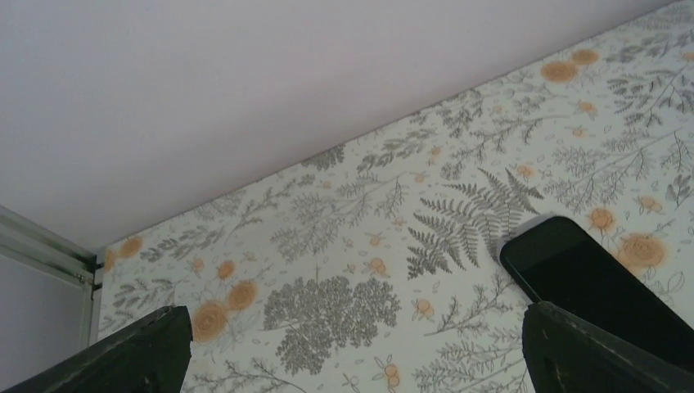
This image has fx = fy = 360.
Compute the depth of the point at 113,255 in camera coordinates. Measure in cm. A rough figure will do. Digits only. 43
Depth to the point at 115,144, please. Measure in cm. A rough figure will do. Digits only. 36
What's the camera depth reading for the point at 580,327 (cm)? A rough figure will do. Digits only. 7
